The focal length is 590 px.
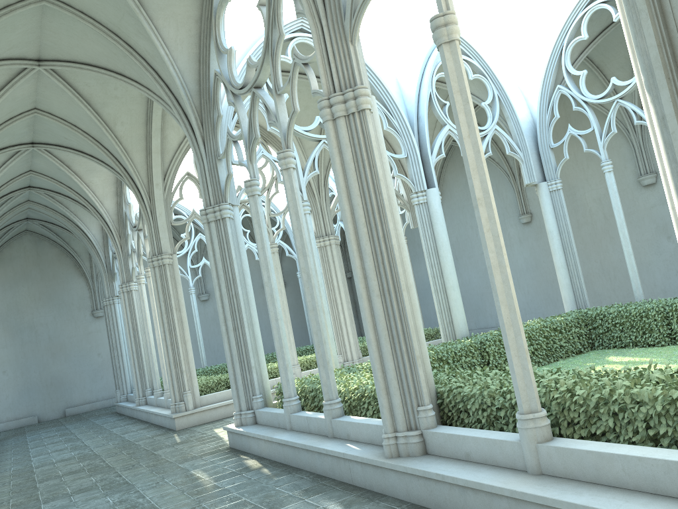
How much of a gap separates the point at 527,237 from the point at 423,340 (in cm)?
1570

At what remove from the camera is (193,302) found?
75.1ft

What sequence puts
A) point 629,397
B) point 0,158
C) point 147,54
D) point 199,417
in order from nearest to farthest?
point 629,397 < point 147,54 < point 199,417 < point 0,158

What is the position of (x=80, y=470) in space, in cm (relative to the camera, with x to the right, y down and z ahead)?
(-463, 387, 1052)

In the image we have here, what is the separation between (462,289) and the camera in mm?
23812

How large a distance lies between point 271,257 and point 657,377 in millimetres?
5621

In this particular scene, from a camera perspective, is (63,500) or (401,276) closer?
(401,276)

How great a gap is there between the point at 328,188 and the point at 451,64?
12.2 metres

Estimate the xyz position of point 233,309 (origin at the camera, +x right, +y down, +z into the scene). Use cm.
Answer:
(-177, 92, 985)

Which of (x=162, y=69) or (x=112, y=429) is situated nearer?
(x=162, y=69)

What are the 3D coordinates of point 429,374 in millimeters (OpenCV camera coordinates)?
(926, 1225, 6018)

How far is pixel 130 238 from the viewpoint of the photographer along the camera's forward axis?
59.5 feet

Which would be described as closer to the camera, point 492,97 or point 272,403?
point 272,403

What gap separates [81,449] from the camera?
1333cm

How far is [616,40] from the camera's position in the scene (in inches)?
605

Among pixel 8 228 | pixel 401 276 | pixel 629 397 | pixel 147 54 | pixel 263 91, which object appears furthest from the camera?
pixel 8 228

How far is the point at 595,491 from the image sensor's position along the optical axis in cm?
386

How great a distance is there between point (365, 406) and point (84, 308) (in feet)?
68.3

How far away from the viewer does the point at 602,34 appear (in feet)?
46.7

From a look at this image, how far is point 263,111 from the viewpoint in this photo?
36.0 ft

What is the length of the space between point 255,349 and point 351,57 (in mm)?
5473

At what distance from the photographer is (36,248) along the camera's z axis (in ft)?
80.1

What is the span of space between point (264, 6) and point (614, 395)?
21.2 ft
